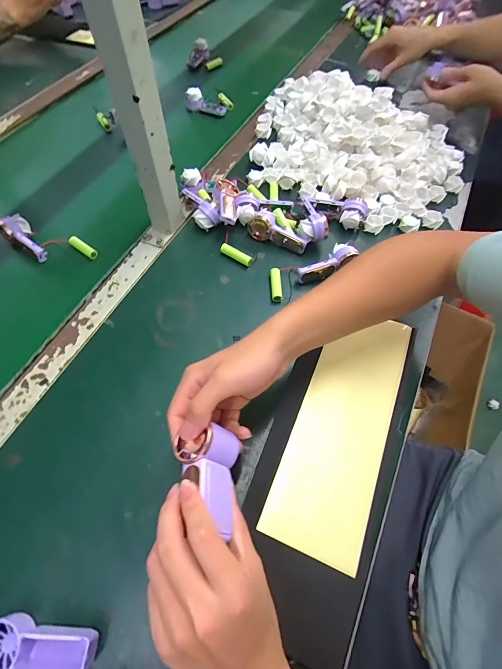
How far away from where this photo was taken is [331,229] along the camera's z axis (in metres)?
0.547

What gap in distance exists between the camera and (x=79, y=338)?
1.473 ft

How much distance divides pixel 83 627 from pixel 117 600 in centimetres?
3.1

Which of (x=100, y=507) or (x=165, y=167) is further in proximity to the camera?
(x=165, y=167)

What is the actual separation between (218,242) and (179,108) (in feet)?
1.381

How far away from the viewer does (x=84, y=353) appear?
436 mm

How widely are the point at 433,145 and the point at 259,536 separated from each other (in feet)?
2.337

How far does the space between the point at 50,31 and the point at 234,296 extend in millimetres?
967

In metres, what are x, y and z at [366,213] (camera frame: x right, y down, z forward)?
(0.184, -0.192, 0.550)

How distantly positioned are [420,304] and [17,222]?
0.570m

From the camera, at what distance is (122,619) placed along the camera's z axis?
313mm

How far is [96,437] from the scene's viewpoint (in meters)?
0.393

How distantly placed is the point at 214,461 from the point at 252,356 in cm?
9.4

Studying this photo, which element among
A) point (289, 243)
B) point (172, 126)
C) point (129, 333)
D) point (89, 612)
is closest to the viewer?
point (89, 612)

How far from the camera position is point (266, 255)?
20.46 inches

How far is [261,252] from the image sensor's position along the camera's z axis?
1.711 ft

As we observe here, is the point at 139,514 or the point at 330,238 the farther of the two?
the point at 330,238

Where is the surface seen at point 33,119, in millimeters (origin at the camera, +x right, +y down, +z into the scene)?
(-439, -436, 700)

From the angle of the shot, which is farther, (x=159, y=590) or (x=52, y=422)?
(x=52, y=422)

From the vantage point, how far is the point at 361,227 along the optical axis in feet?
1.800

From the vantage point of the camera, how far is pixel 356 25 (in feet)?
3.468

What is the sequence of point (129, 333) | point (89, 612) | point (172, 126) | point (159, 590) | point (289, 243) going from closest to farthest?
point (159, 590)
point (89, 612)
point (129, 333)
point (289, 243)
point (172, 126)

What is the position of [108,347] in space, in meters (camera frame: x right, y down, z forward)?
(-0.179, 0.017, 0.435)
